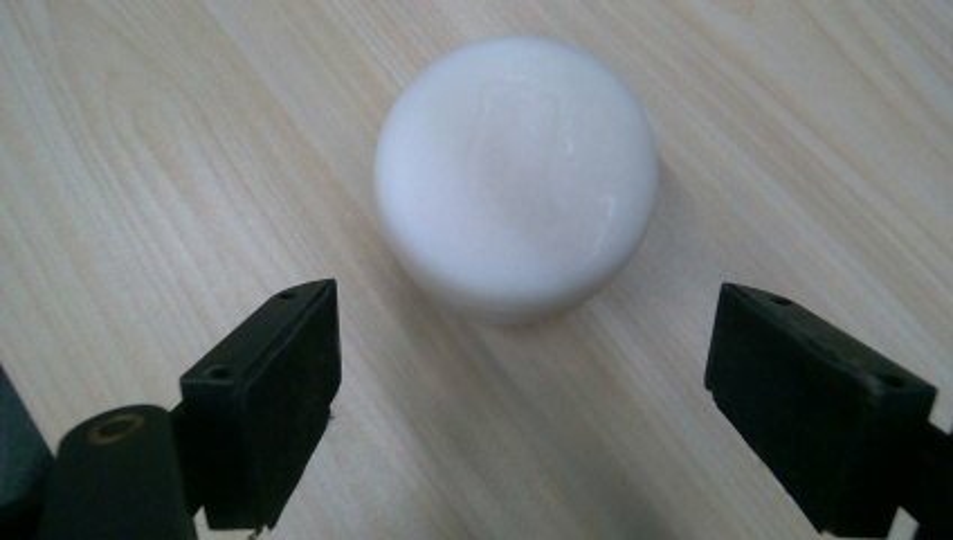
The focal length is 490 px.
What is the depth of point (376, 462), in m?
0.131
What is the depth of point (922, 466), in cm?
6.1
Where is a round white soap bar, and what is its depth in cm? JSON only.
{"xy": [518, 196], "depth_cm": 10.2}
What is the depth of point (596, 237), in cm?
10.1
